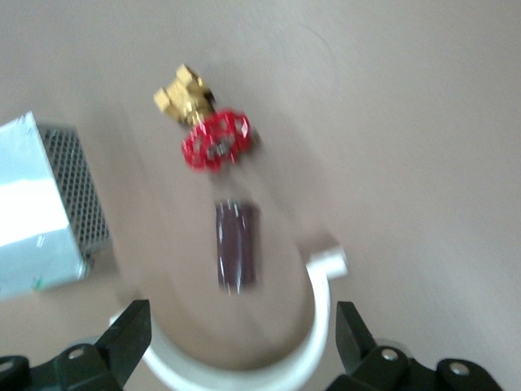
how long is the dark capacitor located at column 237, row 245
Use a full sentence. The longest measurement of the dark capacitor located at column 237, row 245 is around 7 cm.
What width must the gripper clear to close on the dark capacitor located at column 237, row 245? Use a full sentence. The dark capacitor located at column 237, row 245 measures 3 cm across.
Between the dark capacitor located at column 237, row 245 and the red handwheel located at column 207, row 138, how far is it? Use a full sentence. The red handwheel located at column 207, row 138 and the dark capacitor located at column 237, row 245 are 8 cm apart.
